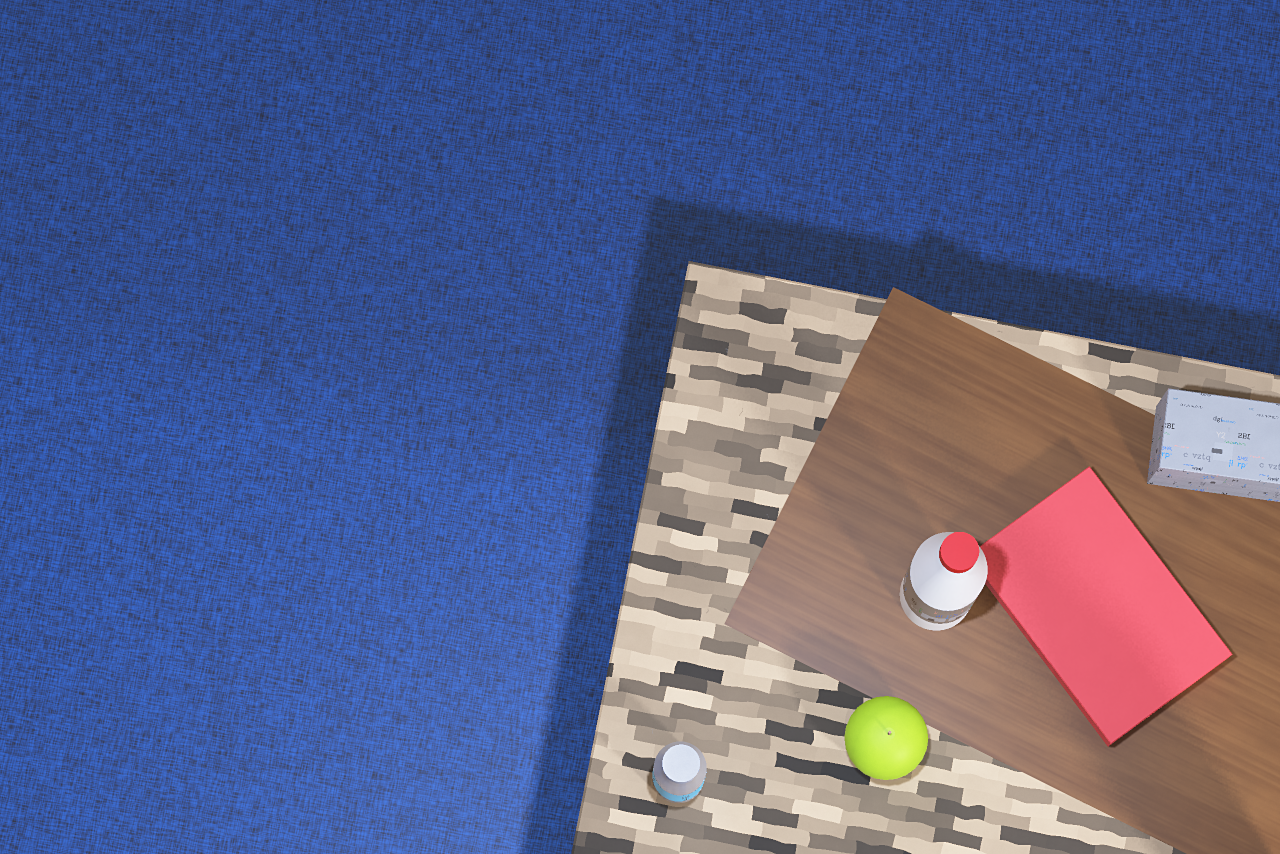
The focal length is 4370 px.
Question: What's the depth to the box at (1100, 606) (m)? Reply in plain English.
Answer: Depth: 3.59m.

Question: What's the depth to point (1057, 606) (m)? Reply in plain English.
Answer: Around 3.59m.

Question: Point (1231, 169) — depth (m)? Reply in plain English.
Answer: 4.35m from the camera.

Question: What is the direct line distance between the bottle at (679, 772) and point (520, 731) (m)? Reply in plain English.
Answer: The distance is about 0.77m.

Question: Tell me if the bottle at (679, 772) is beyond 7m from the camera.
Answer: No

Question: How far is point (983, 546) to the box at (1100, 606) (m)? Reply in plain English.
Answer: 0.11m or so.

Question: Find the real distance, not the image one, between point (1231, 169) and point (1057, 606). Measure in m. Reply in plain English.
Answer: It comes to 0.89m.

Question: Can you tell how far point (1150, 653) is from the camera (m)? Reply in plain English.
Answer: Estimated at 3.58m.

